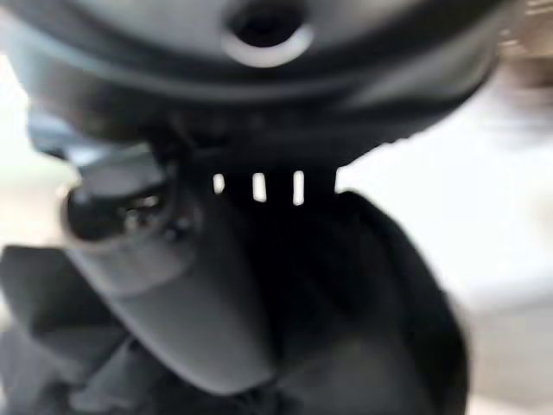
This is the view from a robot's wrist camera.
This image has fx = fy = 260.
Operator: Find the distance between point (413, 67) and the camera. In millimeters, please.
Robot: 48 mm
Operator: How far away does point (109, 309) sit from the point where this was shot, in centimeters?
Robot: 8.9 cm
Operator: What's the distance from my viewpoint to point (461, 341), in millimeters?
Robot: 91 mm
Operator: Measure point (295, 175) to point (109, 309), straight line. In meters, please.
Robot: 0.079 m
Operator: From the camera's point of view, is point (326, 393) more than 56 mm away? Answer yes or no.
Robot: yes
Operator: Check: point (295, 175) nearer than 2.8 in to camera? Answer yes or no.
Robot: no
